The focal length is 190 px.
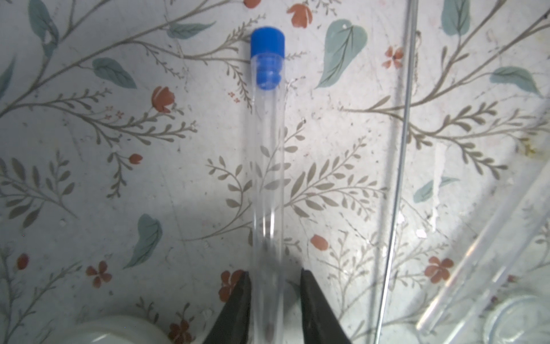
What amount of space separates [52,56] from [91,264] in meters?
0.097

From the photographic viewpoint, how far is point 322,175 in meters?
0.097

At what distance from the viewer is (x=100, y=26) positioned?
9.4 cm

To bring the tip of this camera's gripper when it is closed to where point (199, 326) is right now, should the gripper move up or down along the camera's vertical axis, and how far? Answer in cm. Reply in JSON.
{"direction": "down", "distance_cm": 2.3}

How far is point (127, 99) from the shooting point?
0.311ft

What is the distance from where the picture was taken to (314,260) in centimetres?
9.8

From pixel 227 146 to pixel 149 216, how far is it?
51mm

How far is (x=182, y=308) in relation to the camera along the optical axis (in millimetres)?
98

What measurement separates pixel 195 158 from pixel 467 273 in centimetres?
14.8

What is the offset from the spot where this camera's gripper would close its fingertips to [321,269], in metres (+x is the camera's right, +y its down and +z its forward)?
(0.024, -0.005, 0.004)

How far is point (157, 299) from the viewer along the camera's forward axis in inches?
3.86

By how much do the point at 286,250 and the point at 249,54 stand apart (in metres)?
0.093

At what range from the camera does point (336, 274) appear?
98 mm

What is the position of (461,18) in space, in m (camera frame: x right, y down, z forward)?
(0.091, -0.070, 0.095)

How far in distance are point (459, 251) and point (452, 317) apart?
0.105 feet

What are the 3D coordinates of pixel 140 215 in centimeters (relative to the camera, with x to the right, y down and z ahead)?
(-6.8, 2.0, 9.7)

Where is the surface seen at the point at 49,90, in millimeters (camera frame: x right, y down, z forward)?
(-111, -37, 94)

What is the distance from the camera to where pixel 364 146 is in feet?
0.316

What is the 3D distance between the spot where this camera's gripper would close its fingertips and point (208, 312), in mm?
37

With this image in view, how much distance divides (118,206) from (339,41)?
0.133 meters

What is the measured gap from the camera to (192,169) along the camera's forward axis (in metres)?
0.096

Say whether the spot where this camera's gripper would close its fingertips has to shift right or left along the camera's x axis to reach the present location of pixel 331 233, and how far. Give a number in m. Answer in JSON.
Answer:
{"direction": "right", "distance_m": 0.029}
